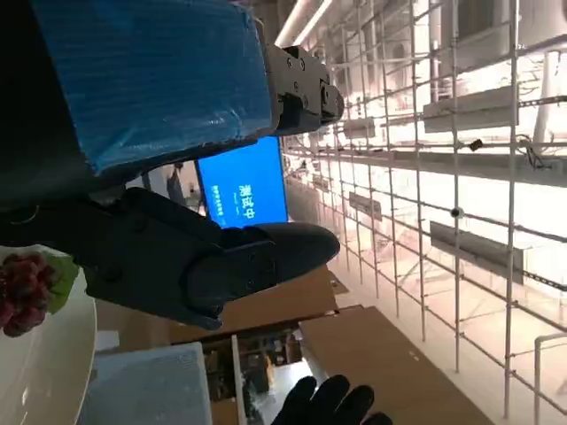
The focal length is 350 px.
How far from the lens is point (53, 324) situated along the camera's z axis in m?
0.405

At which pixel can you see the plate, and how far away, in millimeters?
(35, 355), 376 millimeters

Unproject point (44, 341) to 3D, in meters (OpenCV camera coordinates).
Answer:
(-0.270, 0.144, 0.391)

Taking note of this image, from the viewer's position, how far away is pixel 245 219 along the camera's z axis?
1.616 meters

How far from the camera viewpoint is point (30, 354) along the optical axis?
368 mm

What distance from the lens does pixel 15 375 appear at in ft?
1.115

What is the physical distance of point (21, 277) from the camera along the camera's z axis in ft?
1.117

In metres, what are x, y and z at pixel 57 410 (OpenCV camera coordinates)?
(-0.228, 0.198, 0.348)

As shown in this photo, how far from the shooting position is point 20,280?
340 mm

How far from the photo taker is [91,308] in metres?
0.436

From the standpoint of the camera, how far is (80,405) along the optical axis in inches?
14.11

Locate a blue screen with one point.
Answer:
(241, 185)

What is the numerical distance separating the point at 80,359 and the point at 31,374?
1.83 inches
